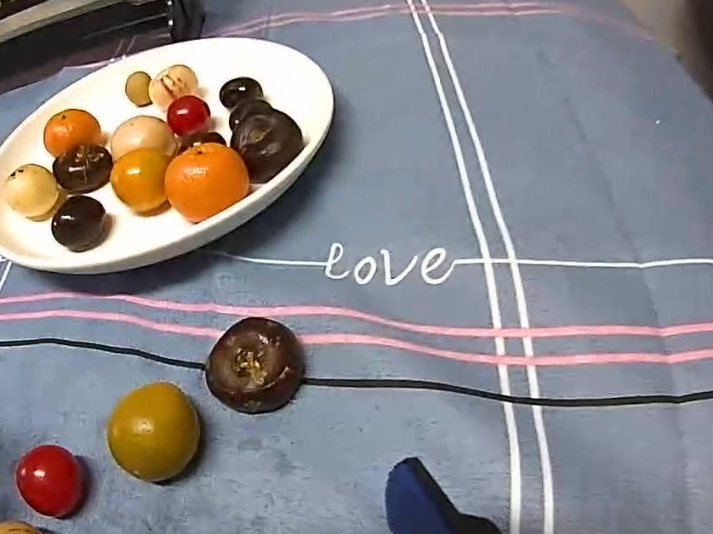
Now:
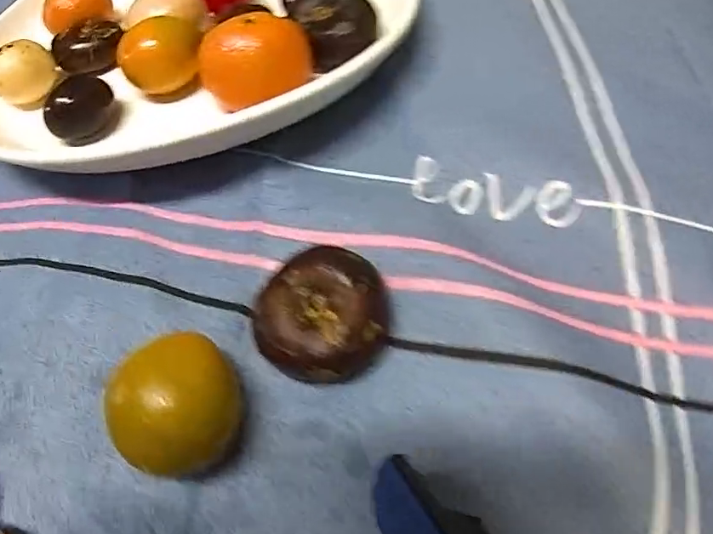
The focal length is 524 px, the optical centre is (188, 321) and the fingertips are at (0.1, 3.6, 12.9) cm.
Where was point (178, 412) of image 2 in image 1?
[154, 434]
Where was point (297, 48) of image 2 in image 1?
[236, 171]
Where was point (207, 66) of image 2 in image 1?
[172, 191]
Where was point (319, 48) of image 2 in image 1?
[254, 166]
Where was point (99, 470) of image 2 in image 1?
[106, 484]
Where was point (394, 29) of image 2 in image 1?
[314, 140]
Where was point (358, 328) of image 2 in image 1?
[276, 372]
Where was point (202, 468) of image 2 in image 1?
[175, 474]
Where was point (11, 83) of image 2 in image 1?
[24, 202]
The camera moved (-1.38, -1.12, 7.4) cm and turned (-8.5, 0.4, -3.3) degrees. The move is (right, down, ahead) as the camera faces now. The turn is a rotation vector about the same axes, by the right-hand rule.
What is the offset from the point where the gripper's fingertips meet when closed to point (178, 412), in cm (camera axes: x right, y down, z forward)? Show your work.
Match in image 1: (154, 434)
Lens distortion: small
Without the rotation = (154, 434) rotated by (8.5, -0.4, 3.3) degrees = (147, 352)
Disparity in y = 352 - 412 = -60 px
Pixels from centre = 352 - 321 = 31 px
Depth = (focal length * move down - pixels from centre * move ahead) / disparity = (524 * (-1.12) - 31 * 7.4) / (-60) = (-586.88 - 229.4) / (-60) = -816.28 / (-60) = 13.6 cm
Right of the camera = (x - centre x) * depth / focal length = (178 - 188) * 13.6 / 524 = -0.3 cm
Down from the camera = (y - centre y) * depth / focal length = (412 - 321) * 13.6 / 524 = 2.4 cm
Offset = (right, down, depth) - fingertips = (-0.3, 2.4, 13.6) - (0.1, 3.6, 12.9) = (-0.4, -1.2, 0.7) cm
Is that point where the fingertips would close? maybe
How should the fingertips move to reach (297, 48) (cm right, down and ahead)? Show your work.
Match in image 1: (236, 171)
Lens distortion: too large to triangulate
Estimated depth ≈ 18.3 cm
Right of the camera ≈ 4.3 cm
Down from the camera ≈ -10.7 cm
Offset = (right, down, depth) - fingertips = (4.3, -10.7, 18.3) - (0.1, 3.6, 12.9) = (4.2, -14.3, 5.4) cm
Is that point where the fingertips would close? no
